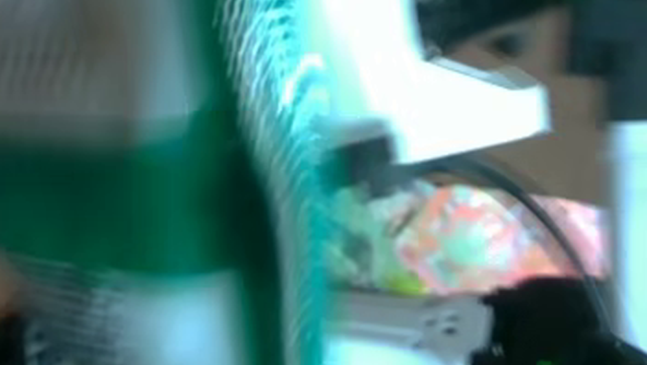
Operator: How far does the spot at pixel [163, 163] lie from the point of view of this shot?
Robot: Around 7.6 cm.
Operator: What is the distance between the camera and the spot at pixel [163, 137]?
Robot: The spot at pixel [163, 137] sits about 7.6 cm away.
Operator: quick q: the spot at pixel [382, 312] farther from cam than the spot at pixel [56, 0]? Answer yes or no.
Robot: yes
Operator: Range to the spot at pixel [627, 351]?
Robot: Its depth is about 8.6 cm.
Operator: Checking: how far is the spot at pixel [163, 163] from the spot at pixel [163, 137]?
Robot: I'd say 0.3 cm.
